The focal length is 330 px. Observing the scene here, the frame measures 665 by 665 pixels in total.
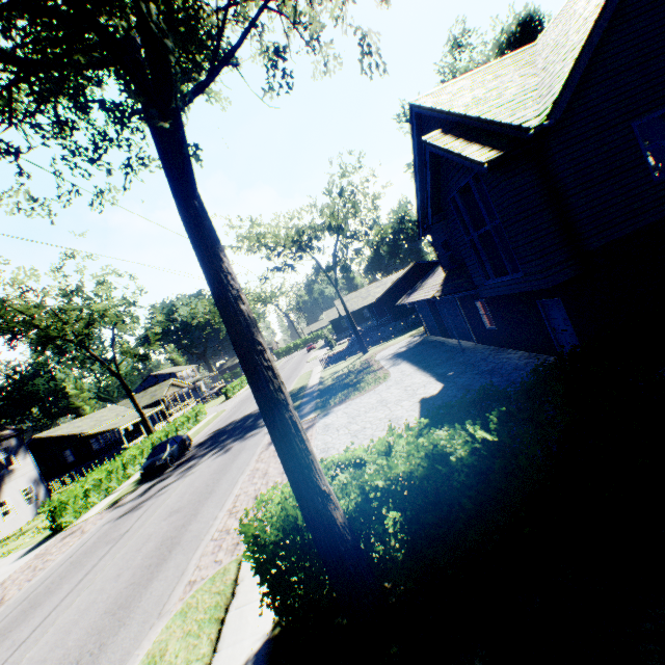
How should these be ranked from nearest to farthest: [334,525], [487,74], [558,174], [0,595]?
1. [334,525]
2. [558,174]
3. [487,74]
4. [0,595]

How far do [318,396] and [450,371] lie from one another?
10.4 metres

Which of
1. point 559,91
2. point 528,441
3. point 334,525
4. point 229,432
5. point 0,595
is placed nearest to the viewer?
point 334,525

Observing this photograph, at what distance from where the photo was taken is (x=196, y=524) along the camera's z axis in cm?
1192

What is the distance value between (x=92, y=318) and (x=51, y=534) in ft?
66.1

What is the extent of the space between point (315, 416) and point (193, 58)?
626 inches

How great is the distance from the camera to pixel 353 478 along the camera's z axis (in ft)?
17.9

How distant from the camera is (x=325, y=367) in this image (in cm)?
3594

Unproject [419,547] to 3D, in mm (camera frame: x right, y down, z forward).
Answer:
(1409, 3484, 5398)

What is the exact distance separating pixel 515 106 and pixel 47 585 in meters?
22.9

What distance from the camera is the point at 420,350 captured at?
2378cm

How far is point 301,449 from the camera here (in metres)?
5.09

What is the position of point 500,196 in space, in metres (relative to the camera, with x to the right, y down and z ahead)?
(4.77, -3.86, 9.46)

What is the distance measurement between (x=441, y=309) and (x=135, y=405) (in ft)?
108

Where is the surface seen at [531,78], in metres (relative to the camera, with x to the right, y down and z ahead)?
(6.41, -8.18, 10.71)

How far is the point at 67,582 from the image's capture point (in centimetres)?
1204

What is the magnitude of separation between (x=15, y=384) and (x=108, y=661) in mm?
91865

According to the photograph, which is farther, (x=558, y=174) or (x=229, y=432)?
(x=229, y=432)

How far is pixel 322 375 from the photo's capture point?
32406 mm

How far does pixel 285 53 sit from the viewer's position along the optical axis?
4.50m

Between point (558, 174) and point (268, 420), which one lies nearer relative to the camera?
point (268, 420)

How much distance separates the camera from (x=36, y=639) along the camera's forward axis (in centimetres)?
924

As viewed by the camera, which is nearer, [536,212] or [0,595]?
[536,212]
